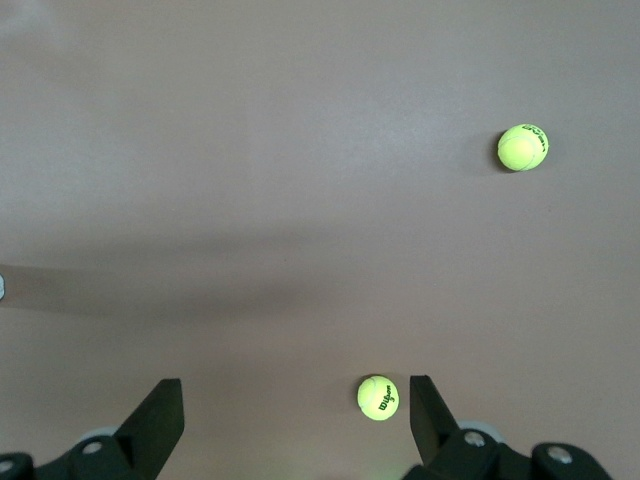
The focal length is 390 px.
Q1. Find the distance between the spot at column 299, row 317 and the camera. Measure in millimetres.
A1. 651 mm or so.

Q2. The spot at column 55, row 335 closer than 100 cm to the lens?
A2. Yes.

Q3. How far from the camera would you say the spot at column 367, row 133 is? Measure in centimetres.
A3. About 59.6 cm from the camera.

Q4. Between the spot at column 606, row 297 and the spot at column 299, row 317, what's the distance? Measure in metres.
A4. Looks like 0.505 m.

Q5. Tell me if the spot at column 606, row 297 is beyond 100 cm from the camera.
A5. No.

